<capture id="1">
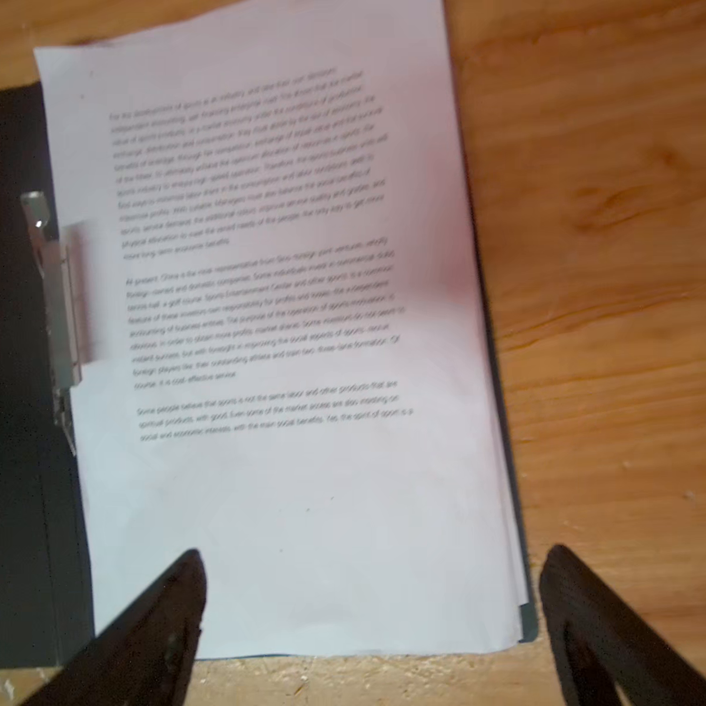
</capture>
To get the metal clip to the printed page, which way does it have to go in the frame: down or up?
Down.

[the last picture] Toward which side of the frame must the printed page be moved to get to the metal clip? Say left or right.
Left.

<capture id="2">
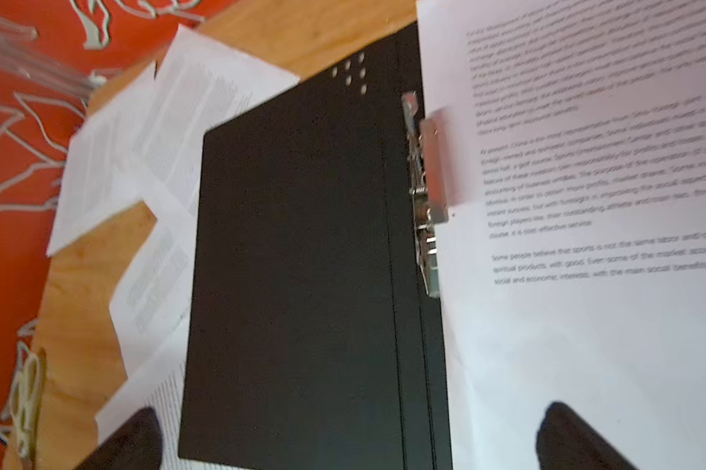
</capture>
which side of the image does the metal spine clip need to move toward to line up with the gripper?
Left.

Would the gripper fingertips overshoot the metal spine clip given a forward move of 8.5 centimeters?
No.

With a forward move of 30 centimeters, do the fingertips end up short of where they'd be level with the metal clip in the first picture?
No.

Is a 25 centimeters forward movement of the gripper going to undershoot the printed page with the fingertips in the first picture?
No.

